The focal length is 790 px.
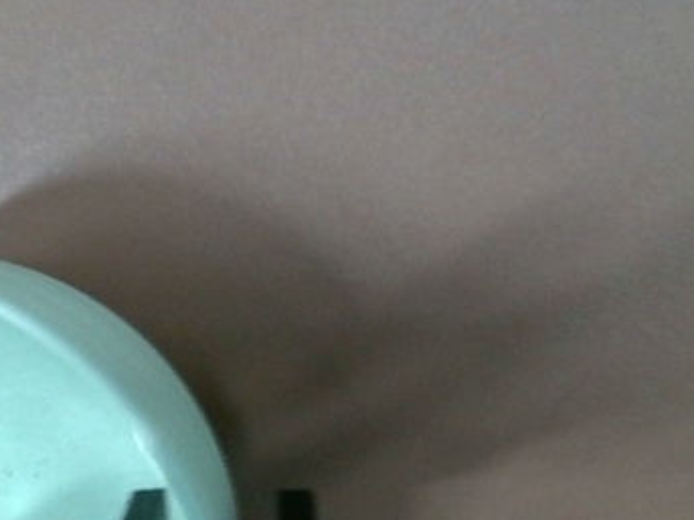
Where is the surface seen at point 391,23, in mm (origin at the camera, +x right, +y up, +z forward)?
(9, 50, 166)

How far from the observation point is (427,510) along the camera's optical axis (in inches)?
7.67

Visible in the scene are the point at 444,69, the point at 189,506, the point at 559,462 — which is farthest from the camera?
the point at 559,462

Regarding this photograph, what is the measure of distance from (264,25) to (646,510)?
0.463ft

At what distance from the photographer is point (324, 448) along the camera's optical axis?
0.634 ft

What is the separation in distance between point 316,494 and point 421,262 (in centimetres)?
6.5

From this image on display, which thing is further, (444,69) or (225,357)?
(225,357)

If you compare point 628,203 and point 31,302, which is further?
point 628,203

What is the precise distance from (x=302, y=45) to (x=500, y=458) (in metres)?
0.106

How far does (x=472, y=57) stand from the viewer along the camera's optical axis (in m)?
0.167

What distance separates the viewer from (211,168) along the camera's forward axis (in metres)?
0.178

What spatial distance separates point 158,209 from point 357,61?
57 millimetres

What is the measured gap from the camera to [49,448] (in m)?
0.188

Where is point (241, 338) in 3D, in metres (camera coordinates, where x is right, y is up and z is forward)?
(-0.026, -0.019, 0.188)

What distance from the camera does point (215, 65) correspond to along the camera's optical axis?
0.172 meters

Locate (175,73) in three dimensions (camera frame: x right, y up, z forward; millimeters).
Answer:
(-39, 42, 174)

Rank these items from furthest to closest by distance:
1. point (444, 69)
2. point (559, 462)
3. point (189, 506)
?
point (559, 462) → point (444, 69) → point (189, 506)

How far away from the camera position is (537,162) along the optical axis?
0.171 metres

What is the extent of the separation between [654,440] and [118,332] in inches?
4.80

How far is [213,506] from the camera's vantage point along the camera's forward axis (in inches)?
5.77

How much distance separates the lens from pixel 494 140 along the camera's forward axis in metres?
0.171

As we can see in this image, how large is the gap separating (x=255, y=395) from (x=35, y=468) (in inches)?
2.30

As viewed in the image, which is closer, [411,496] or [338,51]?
[338,51]
